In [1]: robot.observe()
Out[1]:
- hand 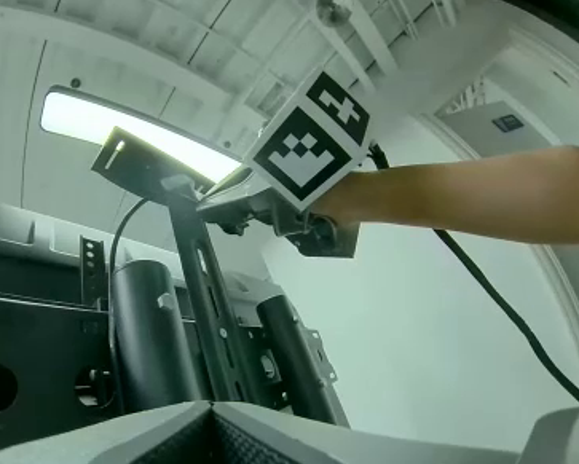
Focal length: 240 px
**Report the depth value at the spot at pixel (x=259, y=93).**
approximately 1453 mm

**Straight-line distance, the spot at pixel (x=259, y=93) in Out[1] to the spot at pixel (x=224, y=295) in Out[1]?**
approximately 1497 mm

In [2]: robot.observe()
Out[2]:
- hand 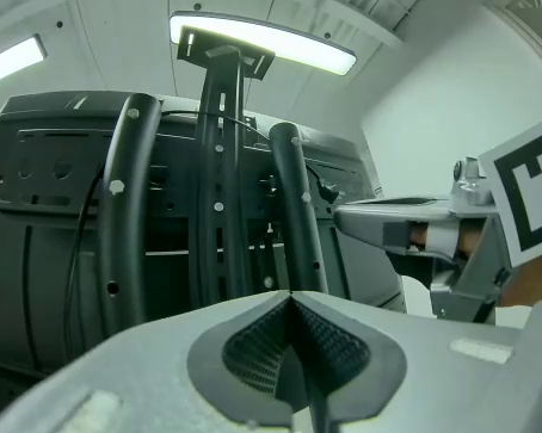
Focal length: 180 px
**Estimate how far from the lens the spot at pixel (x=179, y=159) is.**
approximately 224 mm

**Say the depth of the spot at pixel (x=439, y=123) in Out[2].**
approximately 765 mm

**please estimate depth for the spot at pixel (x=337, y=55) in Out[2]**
approximately 842 mm

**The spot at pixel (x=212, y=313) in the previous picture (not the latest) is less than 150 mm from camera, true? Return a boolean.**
false

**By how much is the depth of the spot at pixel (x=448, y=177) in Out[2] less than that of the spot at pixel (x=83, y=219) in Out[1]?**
604 mm

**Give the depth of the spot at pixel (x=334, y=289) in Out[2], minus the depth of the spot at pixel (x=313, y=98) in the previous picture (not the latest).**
206 mm

